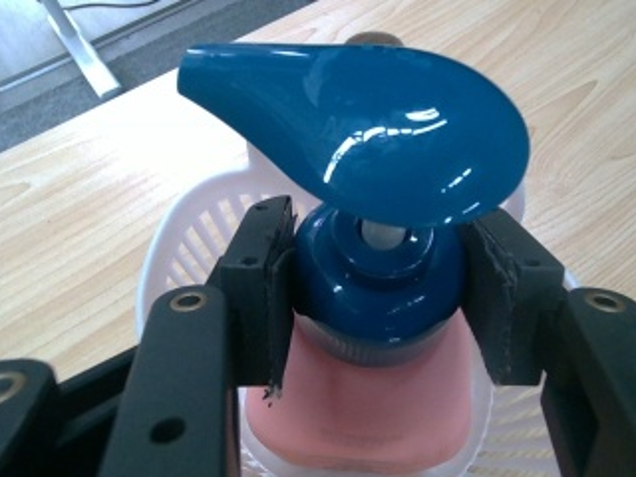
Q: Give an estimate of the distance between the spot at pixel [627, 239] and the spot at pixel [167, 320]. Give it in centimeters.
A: 25.6 centimeters
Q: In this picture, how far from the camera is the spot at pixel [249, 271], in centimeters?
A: 7.7 centimeters
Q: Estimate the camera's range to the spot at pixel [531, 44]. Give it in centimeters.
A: 32.4 centimeters
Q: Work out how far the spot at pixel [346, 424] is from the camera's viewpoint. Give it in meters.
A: 0.097 meters
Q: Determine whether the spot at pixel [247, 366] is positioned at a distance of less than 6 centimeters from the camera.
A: Nope
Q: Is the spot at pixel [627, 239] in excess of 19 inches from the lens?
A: Nope
